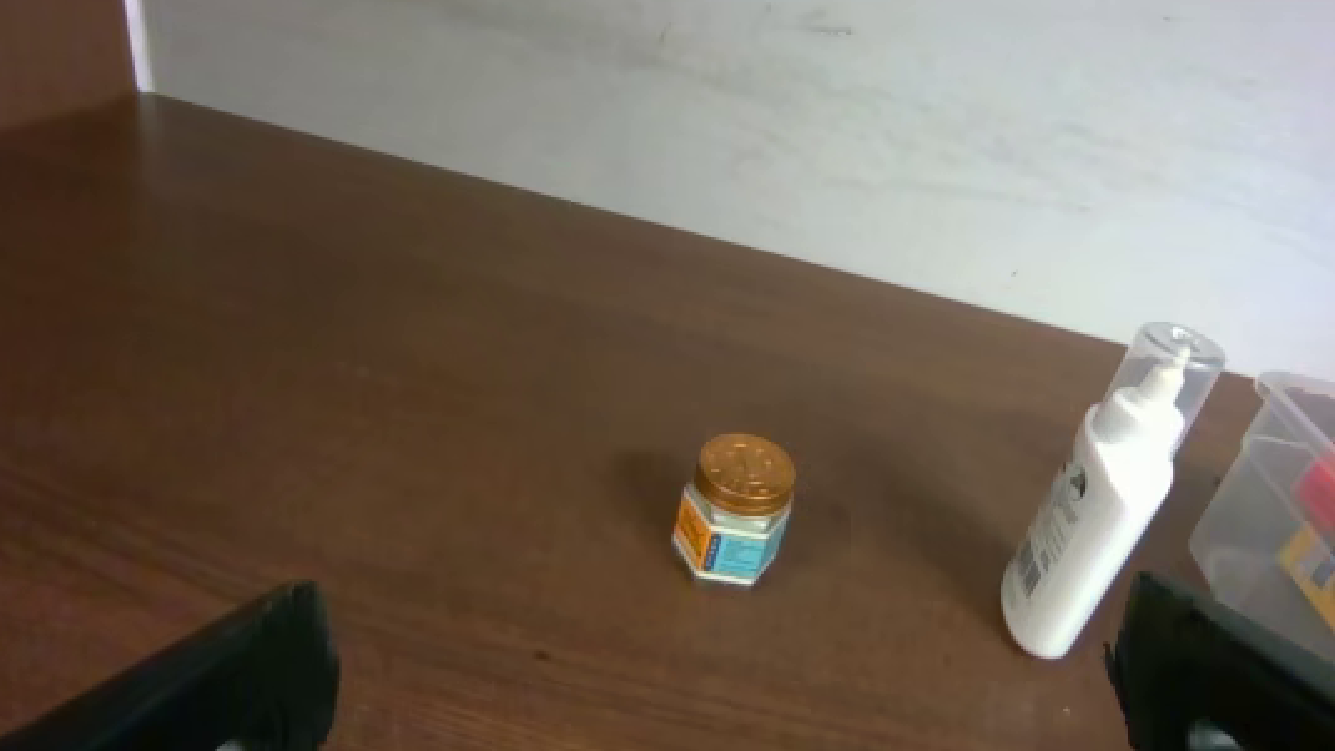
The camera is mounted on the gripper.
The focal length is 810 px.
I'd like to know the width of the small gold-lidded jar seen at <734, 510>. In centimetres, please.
around 4.0 centimetres
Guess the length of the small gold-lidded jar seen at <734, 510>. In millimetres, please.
around 59 millimetres
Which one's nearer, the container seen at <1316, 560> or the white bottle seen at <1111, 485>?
the white bottle
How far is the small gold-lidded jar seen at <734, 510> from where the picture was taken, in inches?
around 11.9 inches
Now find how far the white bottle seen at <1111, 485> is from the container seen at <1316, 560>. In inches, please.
around 4.9 inches
